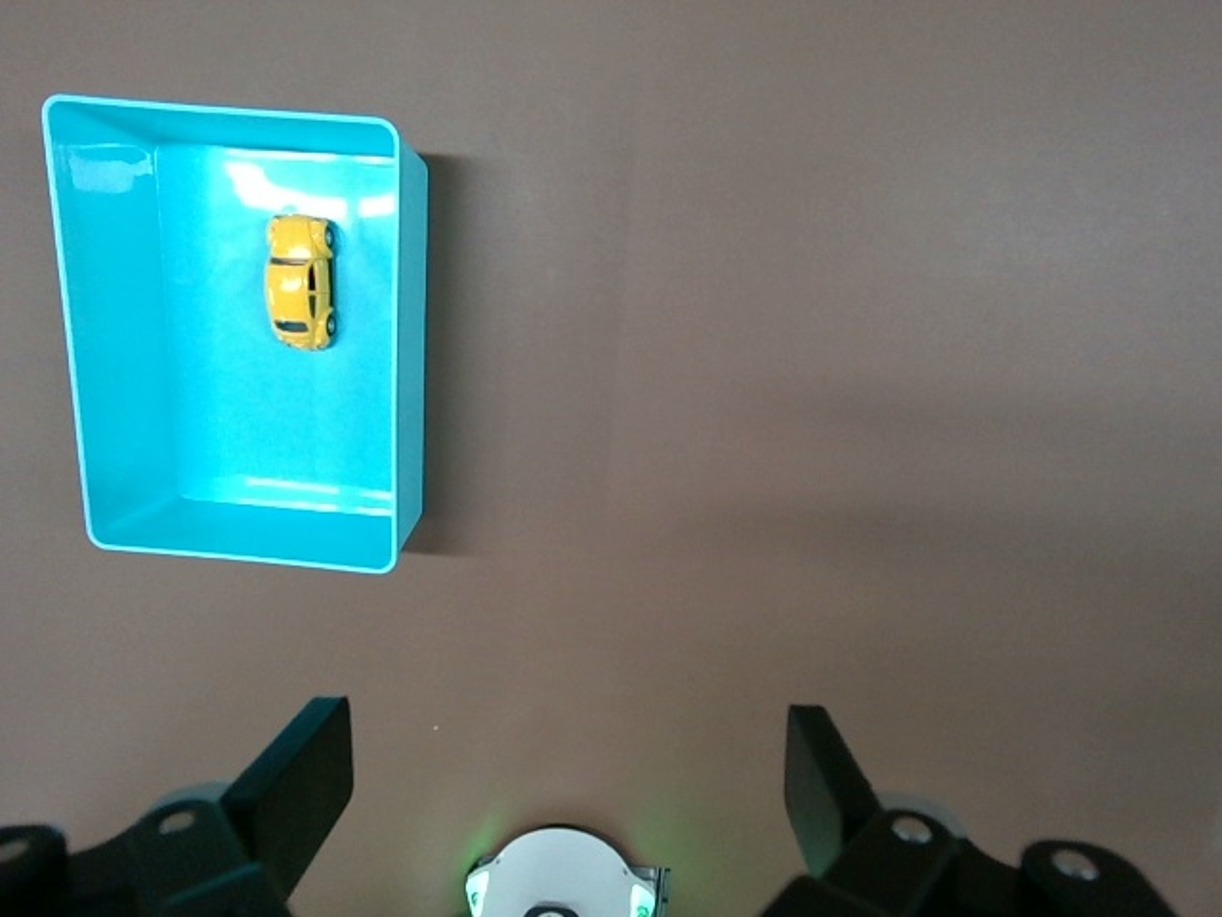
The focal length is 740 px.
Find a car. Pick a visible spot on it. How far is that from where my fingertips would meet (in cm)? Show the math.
Where the fingertips would meet: pixel (570, 746), depth ≈ 16.4 cm
Car: pixel (294, 285), depth ≈ 57.1 cm
Forward = object depth - fingertip depth = 57.1 - 16.4 = 40.7 cm
Right of the fingertips ≈ -23.9 cm
Down from the fingertips ≈ -20.3 cm
Straight-line distance = sqrt(forward^2 + right^2 + down^2) = sqrt(40.7^2 + (-23.9)^2 + (-20.3)^2) = 51.4 cm
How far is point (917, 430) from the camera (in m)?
0.621
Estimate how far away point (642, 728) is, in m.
0.697
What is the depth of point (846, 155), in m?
0.572
